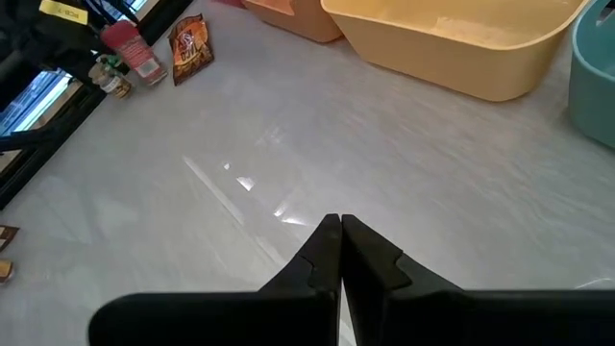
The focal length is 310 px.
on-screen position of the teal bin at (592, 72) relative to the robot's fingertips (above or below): above
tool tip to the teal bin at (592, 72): 169 millimeters
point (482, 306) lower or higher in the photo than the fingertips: lower
